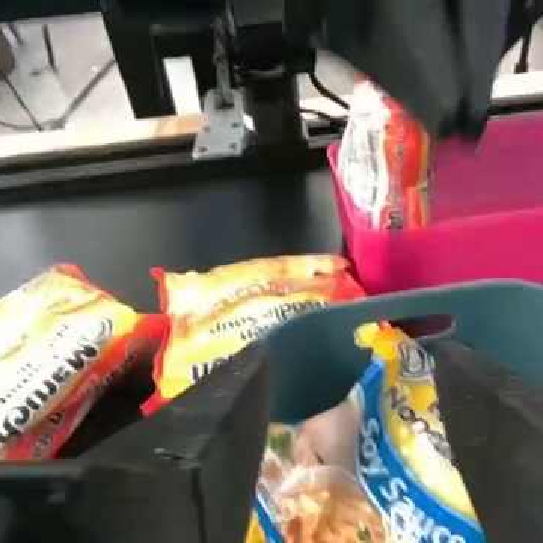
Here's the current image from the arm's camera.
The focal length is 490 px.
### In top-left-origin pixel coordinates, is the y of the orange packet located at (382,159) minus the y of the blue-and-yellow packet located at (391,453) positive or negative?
negative

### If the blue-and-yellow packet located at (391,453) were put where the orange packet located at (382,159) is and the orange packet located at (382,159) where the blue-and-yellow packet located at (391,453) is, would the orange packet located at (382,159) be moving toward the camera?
yes

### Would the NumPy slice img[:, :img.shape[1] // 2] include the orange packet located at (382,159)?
no

